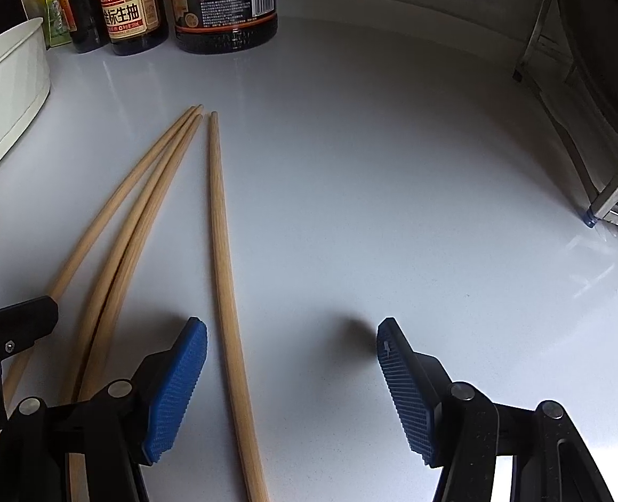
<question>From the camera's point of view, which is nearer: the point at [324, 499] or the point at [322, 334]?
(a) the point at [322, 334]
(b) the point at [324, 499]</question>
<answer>b</answer>
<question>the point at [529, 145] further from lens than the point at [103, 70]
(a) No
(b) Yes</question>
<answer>a</answer>
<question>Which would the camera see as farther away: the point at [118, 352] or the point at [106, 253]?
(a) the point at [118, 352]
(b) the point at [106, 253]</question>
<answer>b</answer>
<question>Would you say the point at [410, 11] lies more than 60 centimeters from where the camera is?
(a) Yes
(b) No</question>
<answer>b</answer>
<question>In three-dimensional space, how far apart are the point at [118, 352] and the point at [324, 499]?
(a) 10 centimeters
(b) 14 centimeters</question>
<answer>a</answer>
